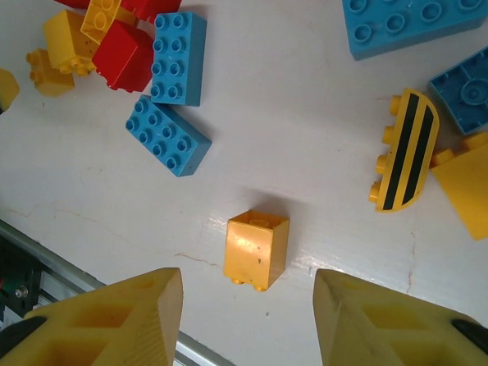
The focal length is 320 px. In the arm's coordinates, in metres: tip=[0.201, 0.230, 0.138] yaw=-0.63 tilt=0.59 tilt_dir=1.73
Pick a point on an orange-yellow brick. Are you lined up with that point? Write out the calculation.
Orange-yellow brick: at (257, 250)
Going straight down, the gripper lands at: (330, 211)
Error right in the picture ~ -0.038 m
Error up in the picture ~ -0.023 m
Picture right, in the arm's axes = (cos(yaw), sin(yaw)) = (cos(-0.63), sin(-0.63)) = (0.808, -0.589)
Picture up, in the arm's axes = (-sin(yaw), cos(yaw)) = (0.589, 0.808)
Move = error right * picture right + error up * picture up = -0.038 * (0.808, -0.589) + (-0.023) * (0.589, 0.808) = (-0.044, 0.004) m
New position = tip + move = (0.201, 0.230) + (-0.044, 0.004) = (0.157, 0.234) m
Length of the move = sqrt((-0.044)**2 + 0.004**2) = 0.044 m
Lined up (within 0.02 m)? 0.044 >= 0.02, so no
